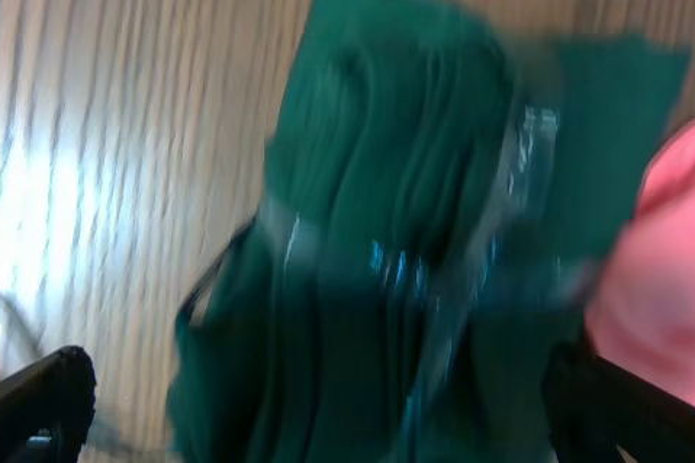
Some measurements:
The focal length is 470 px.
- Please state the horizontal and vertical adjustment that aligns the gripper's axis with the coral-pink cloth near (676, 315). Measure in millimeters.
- It's 137 mm to the right and 41 mm down in the gripper's frame.
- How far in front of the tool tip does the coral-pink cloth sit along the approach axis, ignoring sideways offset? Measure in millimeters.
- The coral-pink cloth is 66 mm ahead.
